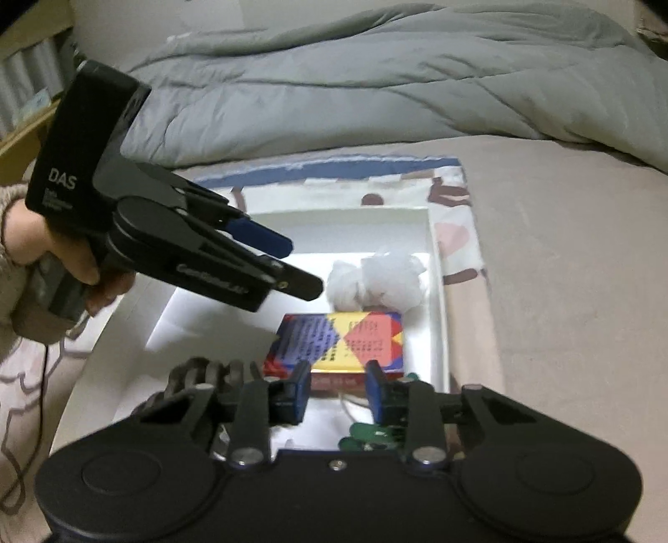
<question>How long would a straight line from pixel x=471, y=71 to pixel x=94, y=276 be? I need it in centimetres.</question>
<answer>57.0 cm</answer>
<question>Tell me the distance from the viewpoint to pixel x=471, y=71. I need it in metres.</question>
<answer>0.395 m</answer>
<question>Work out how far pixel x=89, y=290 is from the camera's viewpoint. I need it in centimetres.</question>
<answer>13.6 cm</answer>
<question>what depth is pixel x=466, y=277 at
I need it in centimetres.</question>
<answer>23.2 cm</answer>
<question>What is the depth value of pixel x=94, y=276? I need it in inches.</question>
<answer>5.0 in</answer>
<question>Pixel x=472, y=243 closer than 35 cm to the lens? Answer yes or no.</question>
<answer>yes</answer>
